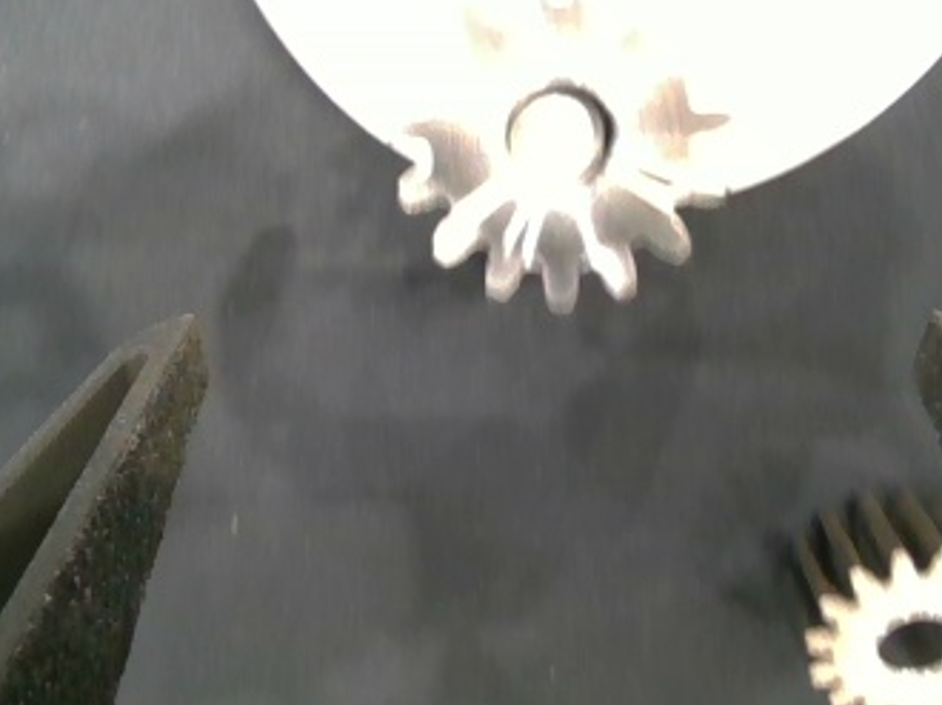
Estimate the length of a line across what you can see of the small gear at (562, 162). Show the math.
True span ≈ 4.6 cm
Endpoints: (486, 290), (638, 35)
Span in pixels = sqrt((638 - 486)^2 + (290 - 35)^2) = 297 px
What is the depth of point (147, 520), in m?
0.10
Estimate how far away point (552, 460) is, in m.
0.20
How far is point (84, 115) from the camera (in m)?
0.18
